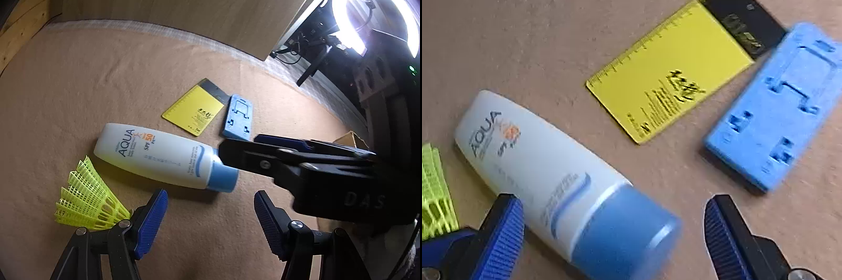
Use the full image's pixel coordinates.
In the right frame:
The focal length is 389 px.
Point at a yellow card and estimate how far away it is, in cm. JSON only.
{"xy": [673, 74], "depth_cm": 19.2}
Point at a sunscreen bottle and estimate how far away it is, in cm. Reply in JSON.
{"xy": [547, 182], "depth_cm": 16.7}
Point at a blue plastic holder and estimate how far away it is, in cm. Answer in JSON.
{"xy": [786, 106], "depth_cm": 15.6}
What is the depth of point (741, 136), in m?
0.159
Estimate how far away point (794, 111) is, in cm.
15.3
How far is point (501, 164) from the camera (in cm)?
18.2
